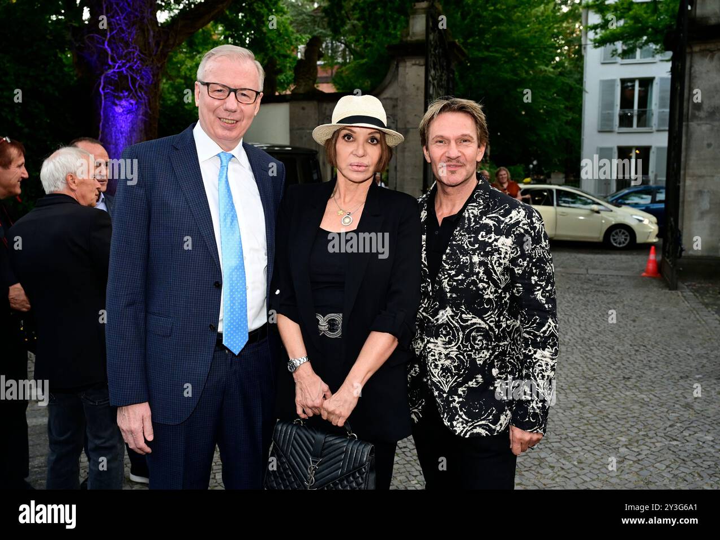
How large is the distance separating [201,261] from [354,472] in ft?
3.29

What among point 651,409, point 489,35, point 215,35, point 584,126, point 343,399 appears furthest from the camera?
point 584,126

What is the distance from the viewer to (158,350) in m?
2.52

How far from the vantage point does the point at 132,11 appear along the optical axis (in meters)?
9.90

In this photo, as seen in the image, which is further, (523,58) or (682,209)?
(523,58)

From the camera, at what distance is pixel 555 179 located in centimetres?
3978

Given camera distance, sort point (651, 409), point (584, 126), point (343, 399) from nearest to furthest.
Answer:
point (343, 399) → point (651, 409) → point (584, 126)

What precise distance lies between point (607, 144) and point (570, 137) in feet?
43.2

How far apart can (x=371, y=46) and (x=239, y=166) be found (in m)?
19.7

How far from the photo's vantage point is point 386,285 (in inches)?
99.7

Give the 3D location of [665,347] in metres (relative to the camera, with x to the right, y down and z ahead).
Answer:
(3.57, 0.91, 7.45)

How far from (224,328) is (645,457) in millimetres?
3373

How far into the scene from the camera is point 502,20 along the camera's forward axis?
21373 millimetres

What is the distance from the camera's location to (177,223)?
249 centimetres

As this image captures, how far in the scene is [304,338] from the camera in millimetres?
2568

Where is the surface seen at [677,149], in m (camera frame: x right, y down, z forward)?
(5.53, -2.10, 11.12)

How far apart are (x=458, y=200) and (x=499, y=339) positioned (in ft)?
1.96

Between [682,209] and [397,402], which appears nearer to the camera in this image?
[397,402]

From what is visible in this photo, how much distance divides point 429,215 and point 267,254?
71cm

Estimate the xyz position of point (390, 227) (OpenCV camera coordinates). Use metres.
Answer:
(0.12, -0.17, 2.55)

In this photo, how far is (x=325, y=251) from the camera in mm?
2556

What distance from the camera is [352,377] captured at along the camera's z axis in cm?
244

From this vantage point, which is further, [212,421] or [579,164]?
[579,164]
